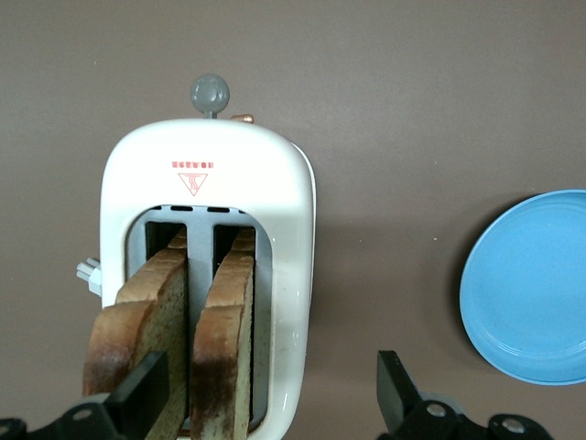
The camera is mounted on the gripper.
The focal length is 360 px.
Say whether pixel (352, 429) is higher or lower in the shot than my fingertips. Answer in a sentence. Pixel (352, 429) is lower in the shot.
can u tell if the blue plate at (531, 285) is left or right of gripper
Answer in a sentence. To reach the blue plate at (531, 285), the hand has to go right.
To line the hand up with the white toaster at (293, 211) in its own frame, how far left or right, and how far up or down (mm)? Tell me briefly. It's 9mm right and 65mm up.
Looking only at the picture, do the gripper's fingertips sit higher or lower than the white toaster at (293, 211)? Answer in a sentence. The gripper's fingertips are lower in the picture.
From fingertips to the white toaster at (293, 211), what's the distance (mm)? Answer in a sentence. The separation between the fingertips and the white toaster at (293, 211) measures 84mm.
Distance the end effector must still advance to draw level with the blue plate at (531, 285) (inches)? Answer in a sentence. Moving straight along its axis, the tool tip reaches the level of the blue plate at (531, 285) after 7.8in.
